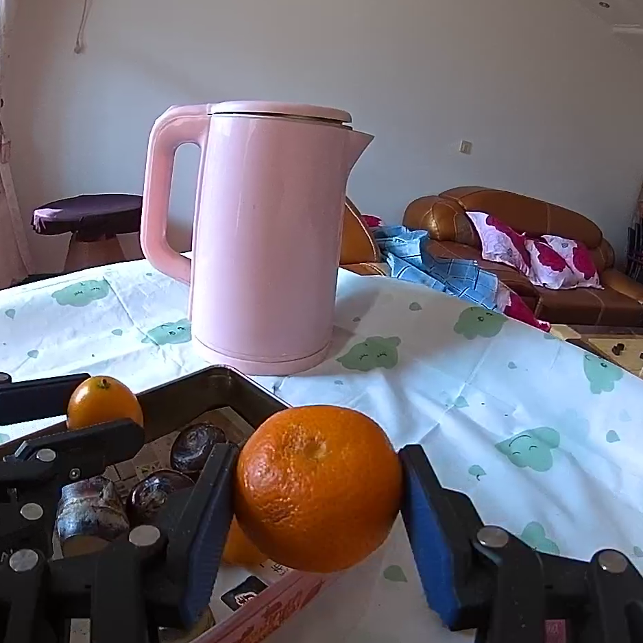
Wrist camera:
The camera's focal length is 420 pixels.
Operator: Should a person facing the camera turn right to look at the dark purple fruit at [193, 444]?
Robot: Yes
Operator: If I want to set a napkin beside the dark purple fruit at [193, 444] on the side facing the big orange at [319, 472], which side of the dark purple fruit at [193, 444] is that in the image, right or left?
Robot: Right
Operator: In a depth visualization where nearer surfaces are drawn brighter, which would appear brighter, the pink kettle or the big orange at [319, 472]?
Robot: The big orange
